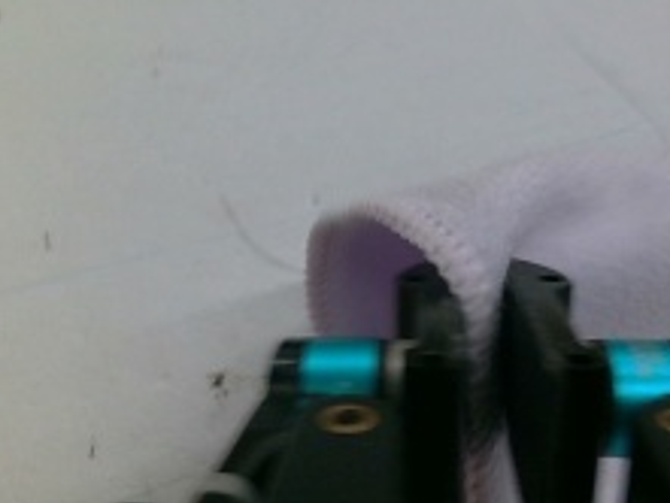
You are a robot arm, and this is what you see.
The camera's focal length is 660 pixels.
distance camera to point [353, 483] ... 60 millimeters
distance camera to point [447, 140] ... 198 millimeters
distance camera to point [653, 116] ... 216 millimeters
